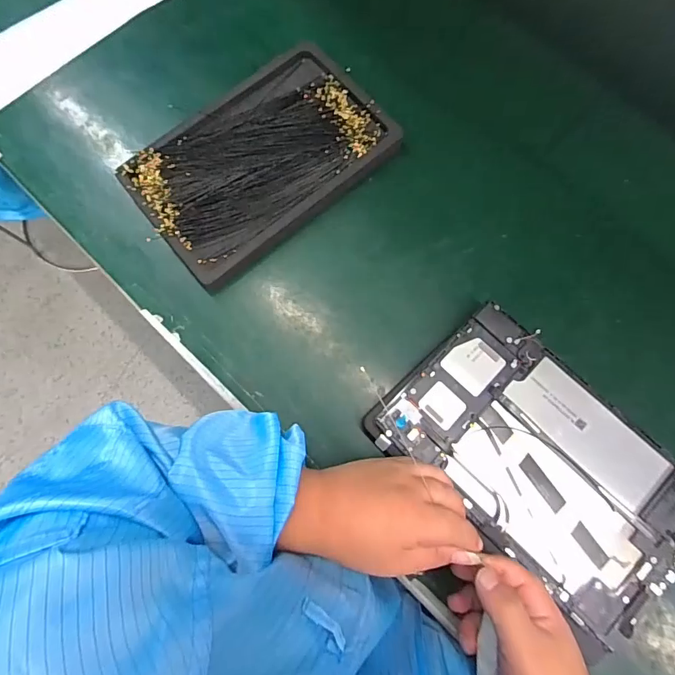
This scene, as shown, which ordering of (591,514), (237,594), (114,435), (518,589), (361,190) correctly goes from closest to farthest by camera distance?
(237,594), (114,435), (518,589), (591,514), (361,190)

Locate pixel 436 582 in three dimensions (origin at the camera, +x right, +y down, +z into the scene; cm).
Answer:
(8.0, 19.6, 36.9)

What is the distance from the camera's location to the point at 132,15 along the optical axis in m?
0.493

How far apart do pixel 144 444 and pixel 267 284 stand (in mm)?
195

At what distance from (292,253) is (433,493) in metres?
0.248

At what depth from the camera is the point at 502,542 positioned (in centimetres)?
35.4

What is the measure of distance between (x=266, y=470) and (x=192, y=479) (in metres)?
0.046

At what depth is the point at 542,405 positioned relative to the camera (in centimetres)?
37.9

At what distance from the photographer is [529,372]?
37.9 centimetres

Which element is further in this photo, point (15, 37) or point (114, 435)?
point (15, 37)

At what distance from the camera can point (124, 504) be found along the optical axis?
0.780 ft

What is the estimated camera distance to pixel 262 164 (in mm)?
431

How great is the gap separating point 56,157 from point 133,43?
0.160 m

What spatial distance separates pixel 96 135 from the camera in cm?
45.2

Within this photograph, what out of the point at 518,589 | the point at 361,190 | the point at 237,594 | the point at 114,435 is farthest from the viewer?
the point at 361,190

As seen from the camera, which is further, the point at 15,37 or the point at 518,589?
the point at 15,37

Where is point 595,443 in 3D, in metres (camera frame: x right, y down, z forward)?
(0.208, 0.085, 0.366)

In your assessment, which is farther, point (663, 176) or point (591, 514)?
point (663, 176)

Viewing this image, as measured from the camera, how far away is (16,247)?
121.8cm

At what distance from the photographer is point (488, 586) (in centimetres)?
29.7

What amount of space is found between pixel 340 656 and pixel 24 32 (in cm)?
65.1

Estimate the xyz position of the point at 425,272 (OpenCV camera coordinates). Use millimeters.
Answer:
(85, -64, 431)

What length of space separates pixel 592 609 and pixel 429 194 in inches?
14.67
